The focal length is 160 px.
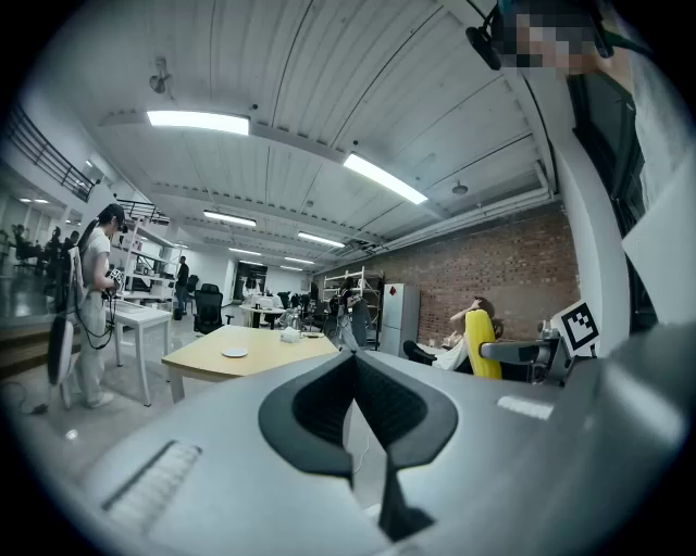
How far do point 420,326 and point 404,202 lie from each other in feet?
8.043

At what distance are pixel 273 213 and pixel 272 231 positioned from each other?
5.493 feet

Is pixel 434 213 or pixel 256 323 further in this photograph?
pixel 256 323

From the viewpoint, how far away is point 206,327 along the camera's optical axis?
2012 mm

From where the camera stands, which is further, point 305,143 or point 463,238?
point 463,238

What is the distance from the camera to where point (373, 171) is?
1.631m

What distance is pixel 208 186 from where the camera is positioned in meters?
2.350

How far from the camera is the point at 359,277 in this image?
195.44 inches

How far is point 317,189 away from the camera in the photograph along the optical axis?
259.3 centimetres

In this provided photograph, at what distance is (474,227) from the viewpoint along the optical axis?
241.1cm

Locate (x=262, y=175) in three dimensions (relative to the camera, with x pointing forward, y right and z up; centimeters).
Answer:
(222.8, -141.1, 155.2)

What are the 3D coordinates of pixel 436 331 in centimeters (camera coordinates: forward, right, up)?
(279.7, 162.3, -113.7)

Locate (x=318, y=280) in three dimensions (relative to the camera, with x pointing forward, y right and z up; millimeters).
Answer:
(6361, -1281, -349)

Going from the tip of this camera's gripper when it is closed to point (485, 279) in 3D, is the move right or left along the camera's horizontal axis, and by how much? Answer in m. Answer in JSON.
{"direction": "right", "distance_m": 2.119}

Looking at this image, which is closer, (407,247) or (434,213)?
(434,213)

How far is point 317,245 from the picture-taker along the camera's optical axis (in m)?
5.231

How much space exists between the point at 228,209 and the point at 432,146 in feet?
13.507

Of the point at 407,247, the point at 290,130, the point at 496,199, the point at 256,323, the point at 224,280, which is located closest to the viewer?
the point at 290,130

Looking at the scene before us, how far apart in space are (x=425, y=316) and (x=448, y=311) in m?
0.519

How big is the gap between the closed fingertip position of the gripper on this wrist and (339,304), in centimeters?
252.5

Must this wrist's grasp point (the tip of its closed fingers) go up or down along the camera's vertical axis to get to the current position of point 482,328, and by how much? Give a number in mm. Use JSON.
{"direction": "down", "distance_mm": 39}

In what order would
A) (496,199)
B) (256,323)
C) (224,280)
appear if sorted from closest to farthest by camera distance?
(496,199), (256,323), (224,280)

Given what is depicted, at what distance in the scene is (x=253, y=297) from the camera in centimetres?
306.2

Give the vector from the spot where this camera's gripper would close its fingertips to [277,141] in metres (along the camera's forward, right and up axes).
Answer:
(1.297, -0.792, 1.459)

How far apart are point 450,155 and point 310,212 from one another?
2.788 metres

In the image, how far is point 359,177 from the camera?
2232mm

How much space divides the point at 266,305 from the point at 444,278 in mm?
3539
